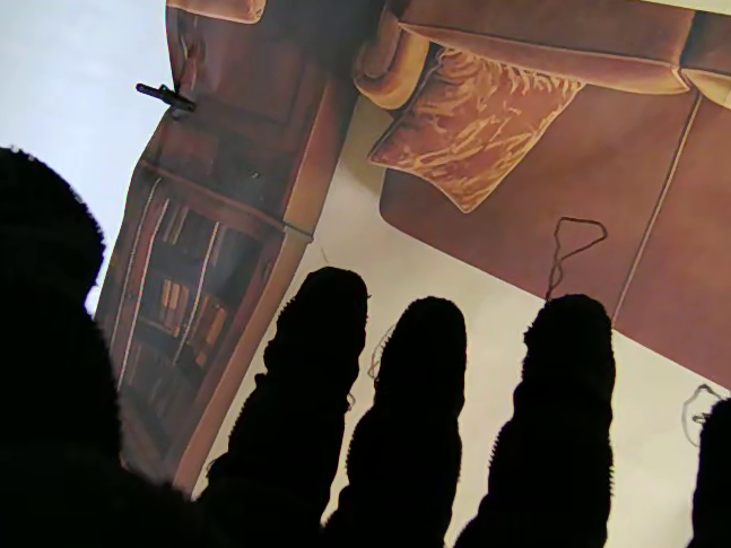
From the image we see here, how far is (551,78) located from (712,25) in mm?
174

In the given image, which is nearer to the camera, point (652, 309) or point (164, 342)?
point (652, 309)

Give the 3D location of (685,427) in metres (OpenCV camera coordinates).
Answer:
(0.327, 0.159, 0.678)

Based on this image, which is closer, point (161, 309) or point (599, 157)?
point (599, 157)

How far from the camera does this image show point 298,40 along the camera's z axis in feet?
3.040

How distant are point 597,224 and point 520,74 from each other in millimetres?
222

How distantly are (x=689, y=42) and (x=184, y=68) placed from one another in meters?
0.727

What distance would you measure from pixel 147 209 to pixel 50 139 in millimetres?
226

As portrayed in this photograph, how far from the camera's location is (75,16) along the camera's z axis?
99.4cm

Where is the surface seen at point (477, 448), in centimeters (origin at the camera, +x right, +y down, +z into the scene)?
(14.2, 22.6, 82.4)

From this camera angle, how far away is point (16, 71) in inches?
38.34

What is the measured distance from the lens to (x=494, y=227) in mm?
838

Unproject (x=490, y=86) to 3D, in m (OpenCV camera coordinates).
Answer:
(0.164, -0.251, 0.849)

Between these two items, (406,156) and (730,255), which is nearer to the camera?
(730,255)

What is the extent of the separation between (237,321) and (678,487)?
0.622m

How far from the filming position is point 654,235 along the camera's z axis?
721 mm

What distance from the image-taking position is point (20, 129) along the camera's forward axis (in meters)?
1.018

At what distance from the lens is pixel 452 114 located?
2.898 feet

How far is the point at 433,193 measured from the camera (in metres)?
0.896

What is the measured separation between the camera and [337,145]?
97.4 cm

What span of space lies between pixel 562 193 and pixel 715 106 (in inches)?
7.01
